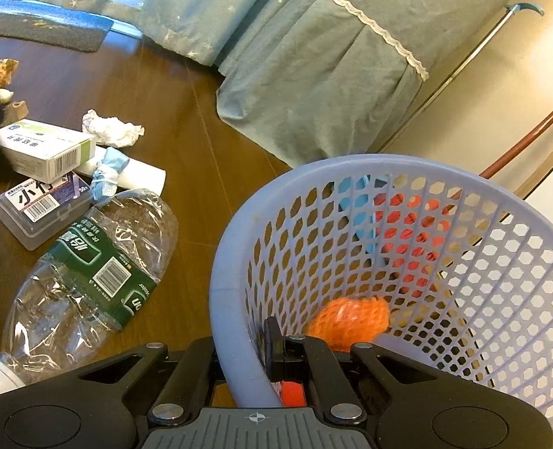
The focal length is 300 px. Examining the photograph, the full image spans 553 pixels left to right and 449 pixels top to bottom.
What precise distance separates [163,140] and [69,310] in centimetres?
32.0

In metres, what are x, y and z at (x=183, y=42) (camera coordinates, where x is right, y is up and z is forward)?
(-0.242, 0.500, 0.683)

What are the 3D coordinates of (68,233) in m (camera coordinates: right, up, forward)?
(-0.161, -0.004, 0.195)

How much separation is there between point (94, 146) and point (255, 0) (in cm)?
69.8

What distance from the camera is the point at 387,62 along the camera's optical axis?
0.539 meters

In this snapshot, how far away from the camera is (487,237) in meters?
0.200

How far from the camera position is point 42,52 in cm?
38.7

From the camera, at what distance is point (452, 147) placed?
0.714 metres

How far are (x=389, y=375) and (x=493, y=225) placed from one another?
19.8 centimetres

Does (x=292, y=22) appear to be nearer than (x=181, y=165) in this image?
No

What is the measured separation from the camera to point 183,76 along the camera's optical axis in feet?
2.240

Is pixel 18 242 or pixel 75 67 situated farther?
pixel 75 67

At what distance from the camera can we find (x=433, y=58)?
1.754 ft

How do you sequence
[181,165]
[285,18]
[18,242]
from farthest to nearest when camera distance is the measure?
[285,18], [181,165], [18,242]

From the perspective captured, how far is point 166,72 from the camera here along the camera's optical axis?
0.644 metres

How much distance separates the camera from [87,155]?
245 millimetres

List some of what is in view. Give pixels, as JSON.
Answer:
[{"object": "basket", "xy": [241, 254]}, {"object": "orange net ball", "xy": [349, 321]}]

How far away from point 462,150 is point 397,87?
0.946 feet
